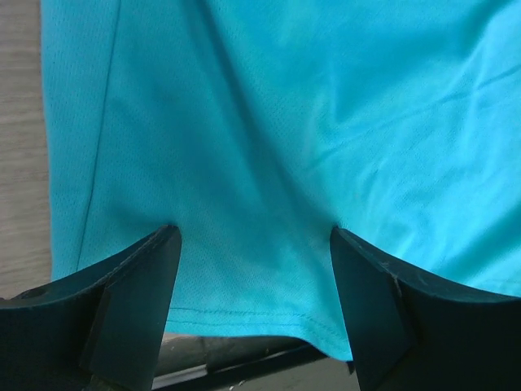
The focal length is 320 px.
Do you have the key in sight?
No.
